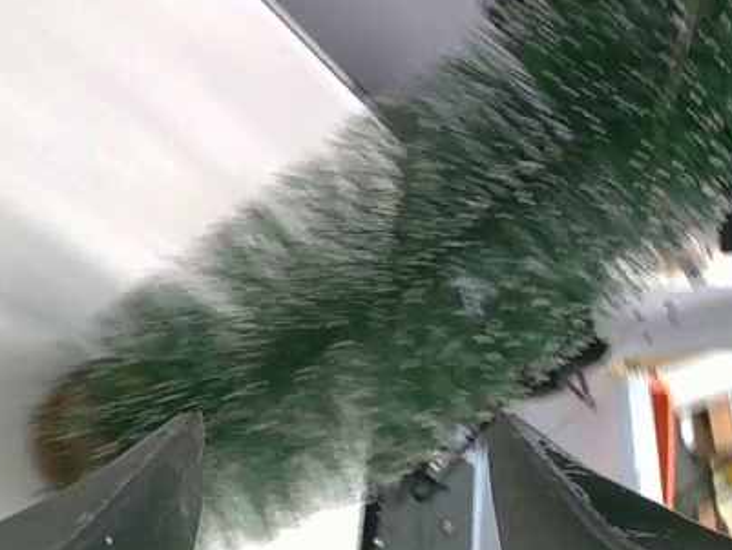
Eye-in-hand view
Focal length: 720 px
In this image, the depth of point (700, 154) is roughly 18.3 centimeters.
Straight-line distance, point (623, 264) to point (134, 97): 37.2 centimeters.
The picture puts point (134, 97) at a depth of 47.1 centimeters.
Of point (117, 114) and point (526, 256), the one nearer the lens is point (526, 256).
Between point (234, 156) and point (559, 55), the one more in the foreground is point (559, 55).
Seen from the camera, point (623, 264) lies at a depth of 19.2 centimeters.
